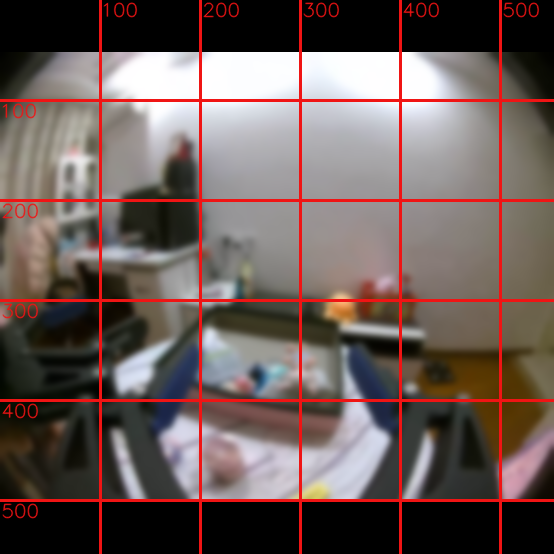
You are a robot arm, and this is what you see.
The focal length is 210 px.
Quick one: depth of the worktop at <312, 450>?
Roughly 21.4cm from the viewpoint.

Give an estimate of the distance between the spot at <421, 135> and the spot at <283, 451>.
Straight line: 168.7cm.

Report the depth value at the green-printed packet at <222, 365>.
Close to 31.0cm.

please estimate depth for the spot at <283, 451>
That's 21.6cm.

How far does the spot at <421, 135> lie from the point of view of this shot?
The depth is 85.7cm.

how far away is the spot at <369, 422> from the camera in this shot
The depth is 24.7cm.

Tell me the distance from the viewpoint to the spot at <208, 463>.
I'd estimate 15.7cm.

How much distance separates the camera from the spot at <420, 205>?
The spot at <420, 205> sits about 104.9cm away.

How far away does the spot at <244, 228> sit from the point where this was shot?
It's 138.1cm away.

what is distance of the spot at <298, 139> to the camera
Roughly 109.1cm.

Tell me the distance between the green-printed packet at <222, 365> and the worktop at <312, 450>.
Somewhere around 18.4cm.

